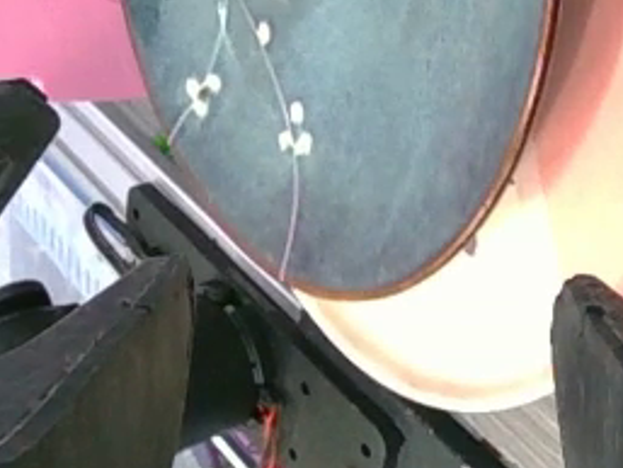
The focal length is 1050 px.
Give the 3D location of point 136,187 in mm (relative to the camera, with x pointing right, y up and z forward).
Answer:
(-85, 24, 527)

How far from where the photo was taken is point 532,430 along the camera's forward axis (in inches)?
14.07

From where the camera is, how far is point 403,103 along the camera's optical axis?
0.276 metres

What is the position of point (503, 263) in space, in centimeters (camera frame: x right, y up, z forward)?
(5.0, -0.7, 27.3)

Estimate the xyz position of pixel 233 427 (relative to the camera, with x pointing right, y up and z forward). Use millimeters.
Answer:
(-34, -86, 477)

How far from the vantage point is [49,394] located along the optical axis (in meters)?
0.098

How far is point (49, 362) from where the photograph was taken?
107 millimetres

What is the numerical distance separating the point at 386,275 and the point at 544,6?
0.093m

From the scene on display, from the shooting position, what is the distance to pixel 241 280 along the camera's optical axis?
47.7cm

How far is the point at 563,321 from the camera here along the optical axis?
0.456ft

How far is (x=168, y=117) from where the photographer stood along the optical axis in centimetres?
36.3

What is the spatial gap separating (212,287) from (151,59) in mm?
142

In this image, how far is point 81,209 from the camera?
599 mm

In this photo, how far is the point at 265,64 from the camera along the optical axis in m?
0.332

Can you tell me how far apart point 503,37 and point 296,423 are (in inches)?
10.70

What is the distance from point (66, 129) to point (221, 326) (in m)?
0.197

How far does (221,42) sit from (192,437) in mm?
186
